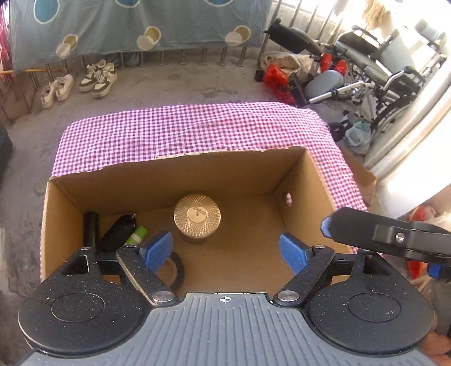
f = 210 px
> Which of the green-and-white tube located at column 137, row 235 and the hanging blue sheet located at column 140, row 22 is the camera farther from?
The hanging blue sheet is deeper.
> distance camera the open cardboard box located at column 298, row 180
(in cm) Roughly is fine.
It's about 26 centimetres away.
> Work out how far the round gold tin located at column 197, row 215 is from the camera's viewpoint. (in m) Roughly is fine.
I'd say 0.25 metres.
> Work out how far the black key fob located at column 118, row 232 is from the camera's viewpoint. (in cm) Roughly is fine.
24 centimetres from the camera.
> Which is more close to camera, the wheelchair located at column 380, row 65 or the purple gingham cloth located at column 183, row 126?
Pretty sure it's the purple gingham cloth.
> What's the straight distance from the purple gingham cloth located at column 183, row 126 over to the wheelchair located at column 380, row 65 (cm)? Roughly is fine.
approx 149 centimetres
